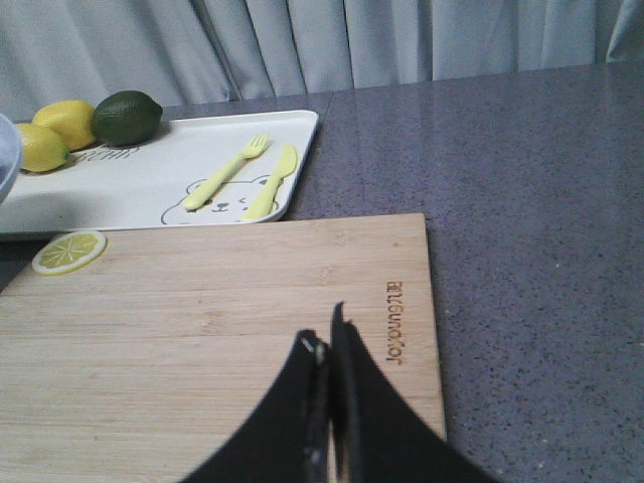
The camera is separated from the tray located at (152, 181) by 54.9cm.
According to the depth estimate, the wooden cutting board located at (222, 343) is 30.9cm from the camera.
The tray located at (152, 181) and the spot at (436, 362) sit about 39.2cm from each other.
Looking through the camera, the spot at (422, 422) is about 7.5cm away.
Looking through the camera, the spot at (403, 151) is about 53.6cm away.
